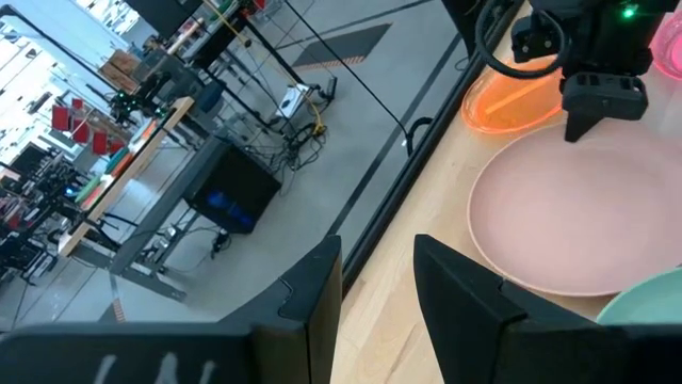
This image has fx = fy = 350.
Operator: Suppose a robot drags the pink plate at (577,203) a little to the left. Relative to the image, is that toward the centre or away from the centre? Return JSON.
Robot: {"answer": "toward the centre"}
Operator: Which half of the frame is the better place to drop a tool that must not touch the pink plate at (577,203), left or right? Return JSON.
Robot: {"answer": "left"}
